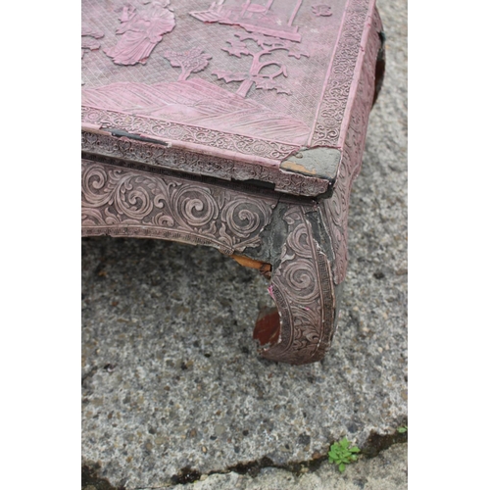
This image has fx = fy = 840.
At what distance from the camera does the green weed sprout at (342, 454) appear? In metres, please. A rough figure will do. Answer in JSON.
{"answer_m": 1.2}
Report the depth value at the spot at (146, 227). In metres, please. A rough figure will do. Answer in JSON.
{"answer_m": 1.2}
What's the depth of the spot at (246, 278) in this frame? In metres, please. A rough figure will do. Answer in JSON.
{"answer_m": 1.4}
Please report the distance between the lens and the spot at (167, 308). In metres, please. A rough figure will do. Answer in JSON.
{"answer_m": 1.3}
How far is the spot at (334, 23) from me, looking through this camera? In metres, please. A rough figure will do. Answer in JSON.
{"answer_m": 1.3}
